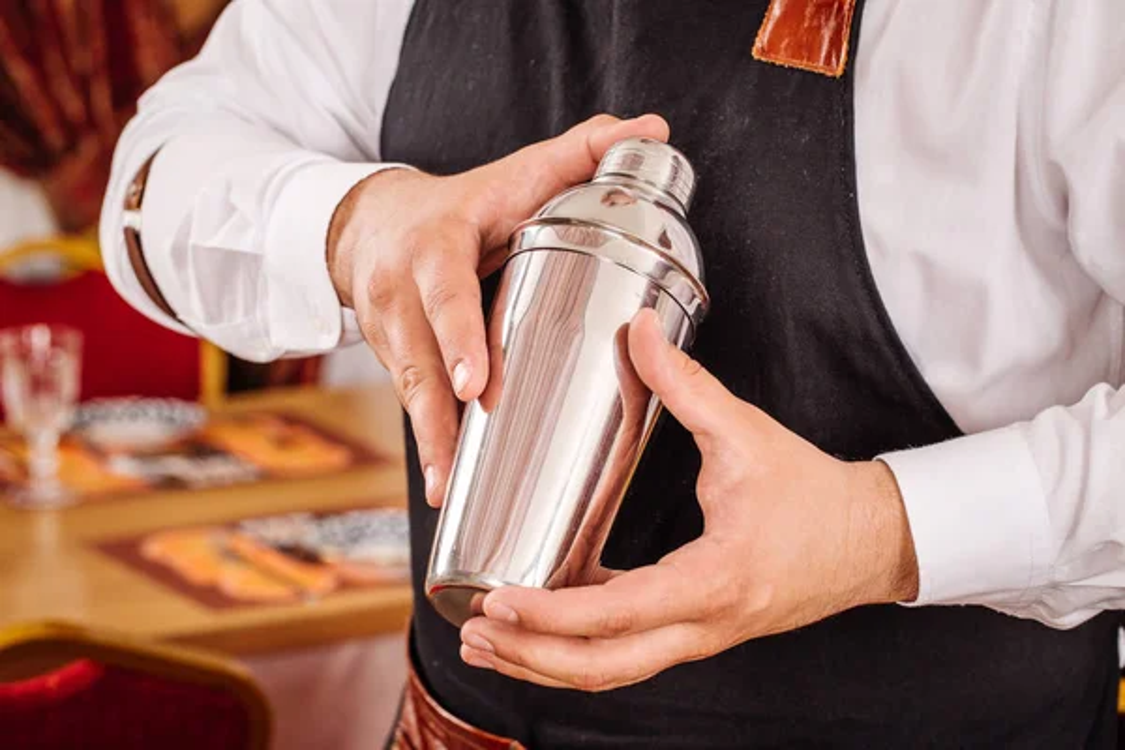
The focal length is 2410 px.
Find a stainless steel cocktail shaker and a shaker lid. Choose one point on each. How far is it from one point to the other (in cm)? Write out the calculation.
Stainless steel cocktail shaker: pixel (569, 379), depth ≈ 104.5 cm
Shaker lid: pixel (651, 167), depth ≈ 107.6 cm
Offset across the image ≈ 10.2 cm
Depth offset = 107.6 − 104.5 = 3.1 cm
Straight-line distance = √(offset across the image² + depth offset²) = √(10.2² + 3.1²) = 10.7 cm
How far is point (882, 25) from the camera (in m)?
1.204
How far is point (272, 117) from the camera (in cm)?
145.0
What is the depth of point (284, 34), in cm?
143.2
